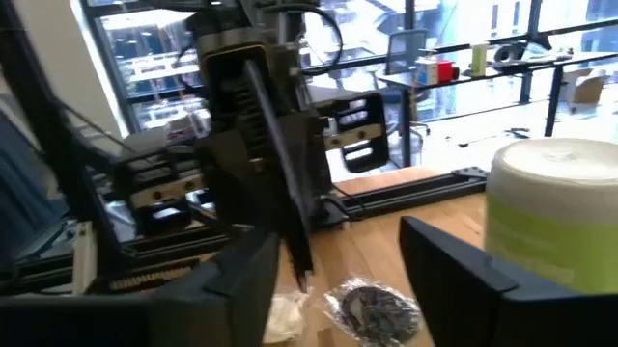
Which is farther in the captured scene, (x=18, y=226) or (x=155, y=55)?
(x=155, y=55)

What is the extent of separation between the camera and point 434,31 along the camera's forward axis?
11.350 ft

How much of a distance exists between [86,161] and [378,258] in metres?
0.468

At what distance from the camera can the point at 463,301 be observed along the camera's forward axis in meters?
0.070

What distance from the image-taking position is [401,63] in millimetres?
3374

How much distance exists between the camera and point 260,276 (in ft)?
0.258

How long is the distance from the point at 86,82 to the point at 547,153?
137.69 inches

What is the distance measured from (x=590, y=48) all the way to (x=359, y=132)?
5.052m

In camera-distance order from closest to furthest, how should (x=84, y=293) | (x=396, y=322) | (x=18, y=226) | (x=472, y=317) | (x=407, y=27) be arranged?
(x=472, y=317)
(x=396, y=322)
(x=84, y=293)
(x=18, y=226)
(x=407, y=27)

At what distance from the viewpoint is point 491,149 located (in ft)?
9.551

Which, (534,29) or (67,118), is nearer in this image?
(67,118)

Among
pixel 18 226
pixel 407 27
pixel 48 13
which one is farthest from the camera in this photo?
pixel 407 27

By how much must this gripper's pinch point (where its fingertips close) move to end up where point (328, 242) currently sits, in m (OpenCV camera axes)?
(0.013, 0.102, 0.433)

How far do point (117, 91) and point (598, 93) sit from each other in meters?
5.160

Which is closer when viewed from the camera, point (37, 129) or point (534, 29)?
point (37, 129)

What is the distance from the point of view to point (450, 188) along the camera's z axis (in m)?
0.633

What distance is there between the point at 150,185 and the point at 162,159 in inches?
0.69

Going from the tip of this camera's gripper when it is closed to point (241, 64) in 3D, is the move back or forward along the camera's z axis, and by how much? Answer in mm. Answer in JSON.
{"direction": "forward", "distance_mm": 90}

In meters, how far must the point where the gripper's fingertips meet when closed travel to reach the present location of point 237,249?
0.043

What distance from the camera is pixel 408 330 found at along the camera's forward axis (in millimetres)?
358

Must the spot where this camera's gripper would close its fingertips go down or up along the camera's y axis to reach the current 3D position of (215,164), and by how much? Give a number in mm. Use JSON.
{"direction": "up", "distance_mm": 24}

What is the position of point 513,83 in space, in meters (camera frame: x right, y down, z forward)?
(2.313, -1.050, 3.619)

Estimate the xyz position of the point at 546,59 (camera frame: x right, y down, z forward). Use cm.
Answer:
(177.6, -87.7, 237.9)

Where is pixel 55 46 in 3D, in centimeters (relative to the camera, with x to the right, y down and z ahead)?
(-222.2, -108.3, 264.5)

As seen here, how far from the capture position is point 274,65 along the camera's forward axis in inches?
7.96

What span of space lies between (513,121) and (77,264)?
4012 millimetres

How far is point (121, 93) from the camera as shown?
3.154 meters
